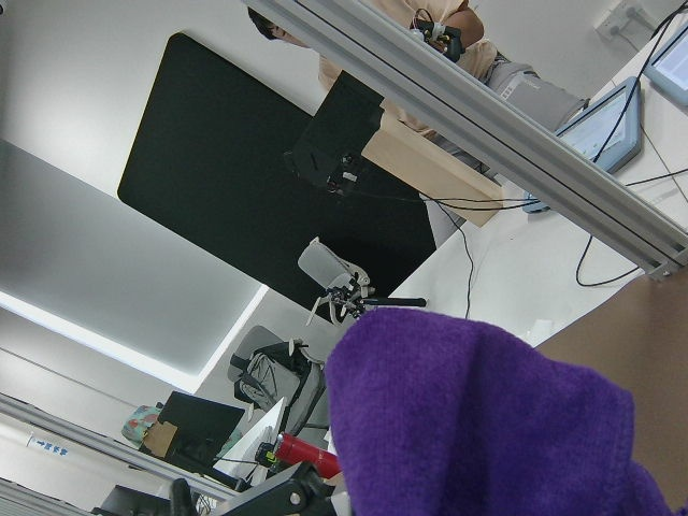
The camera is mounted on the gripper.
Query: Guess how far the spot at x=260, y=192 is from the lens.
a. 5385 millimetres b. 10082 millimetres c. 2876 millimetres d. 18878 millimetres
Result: c
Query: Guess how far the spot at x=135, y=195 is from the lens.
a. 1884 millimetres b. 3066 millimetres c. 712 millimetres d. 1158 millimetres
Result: b
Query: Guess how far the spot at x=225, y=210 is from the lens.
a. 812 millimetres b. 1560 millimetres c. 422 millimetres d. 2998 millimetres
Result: d
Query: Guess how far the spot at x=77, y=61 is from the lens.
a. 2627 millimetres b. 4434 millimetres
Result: a
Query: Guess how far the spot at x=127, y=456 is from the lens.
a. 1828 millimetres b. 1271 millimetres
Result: b
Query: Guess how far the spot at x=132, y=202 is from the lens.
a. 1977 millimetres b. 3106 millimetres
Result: b
